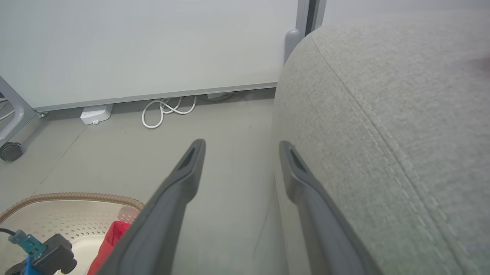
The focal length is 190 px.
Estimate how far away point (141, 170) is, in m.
0.529
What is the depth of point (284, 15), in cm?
49.3
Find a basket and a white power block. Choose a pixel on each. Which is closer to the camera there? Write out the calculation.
Basket: pixel (77, 199), depth ≈ 30.9 cm
White power block: pixel (95, 113), depth ≈ 68.5 cm
Comparison: 30.9 < 68.5
Closer: basket
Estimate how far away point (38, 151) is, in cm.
61.4
